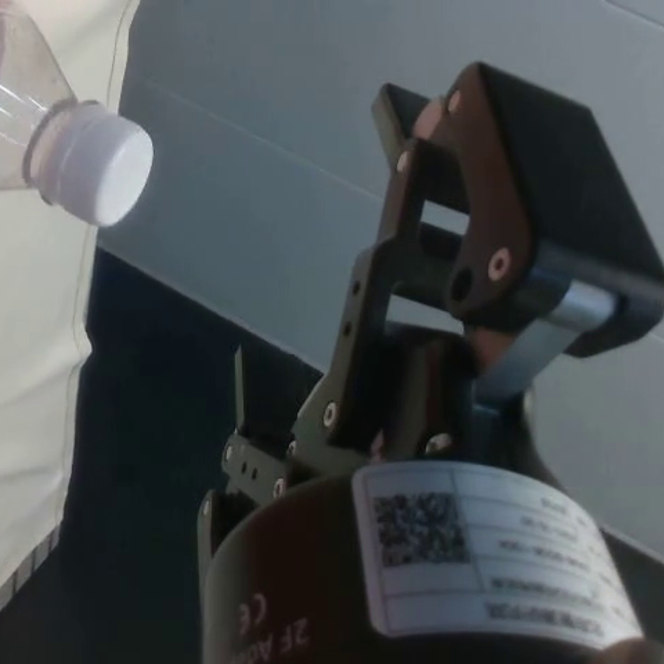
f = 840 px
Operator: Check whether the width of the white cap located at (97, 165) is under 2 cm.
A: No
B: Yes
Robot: A
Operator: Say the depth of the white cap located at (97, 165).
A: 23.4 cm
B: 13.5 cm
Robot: A
